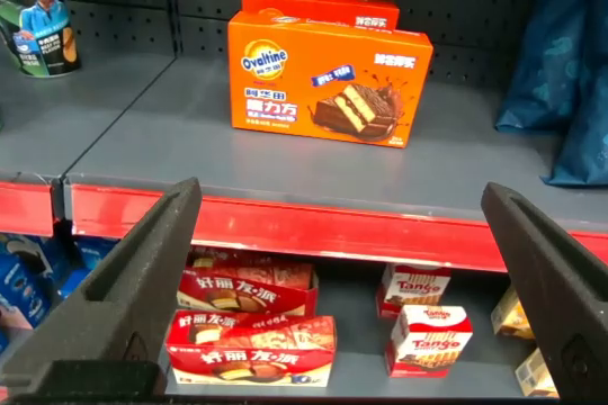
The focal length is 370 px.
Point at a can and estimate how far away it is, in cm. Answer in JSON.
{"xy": [30, 20], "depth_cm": 38.5}
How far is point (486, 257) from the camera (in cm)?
31.9
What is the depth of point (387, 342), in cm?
61.3
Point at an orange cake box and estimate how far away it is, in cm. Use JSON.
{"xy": [328, 77], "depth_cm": 33.6}
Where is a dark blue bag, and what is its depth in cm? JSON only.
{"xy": [541, 99], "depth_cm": 41.2}
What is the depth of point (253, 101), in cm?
35.1
